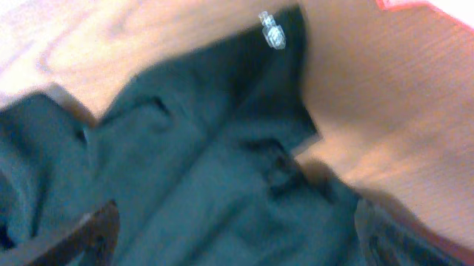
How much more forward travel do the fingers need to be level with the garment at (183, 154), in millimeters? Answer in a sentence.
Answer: Ignoring sideways offset, the garment at (183, 154) is ahead of the fingertips along the tool axis by 140 mm.
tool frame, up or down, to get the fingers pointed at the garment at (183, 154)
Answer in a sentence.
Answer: For pointing at the garment at (183, 154), the required vertical shift in the gripper's frame is down.
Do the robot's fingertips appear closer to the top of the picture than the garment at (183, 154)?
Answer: No.
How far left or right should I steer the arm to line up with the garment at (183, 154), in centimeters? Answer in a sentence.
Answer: I need to move sideways to line up with the garment at (183, 154), and the move is 5.3 cm left.
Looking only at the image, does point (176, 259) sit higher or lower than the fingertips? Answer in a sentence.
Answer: Point (176, 259) is lower in the image.
